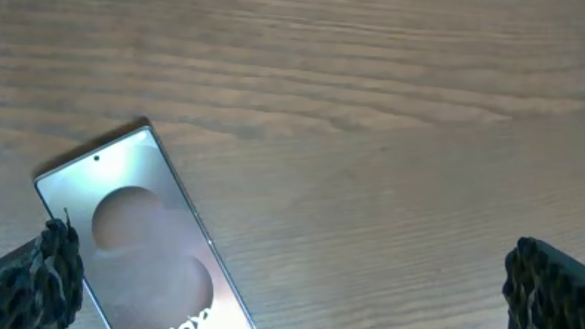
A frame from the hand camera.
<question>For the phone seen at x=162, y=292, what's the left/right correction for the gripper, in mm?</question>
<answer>Approximately 90 mm left.</answer>
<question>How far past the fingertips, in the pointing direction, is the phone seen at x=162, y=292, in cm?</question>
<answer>About 15.0 cm.</answer>
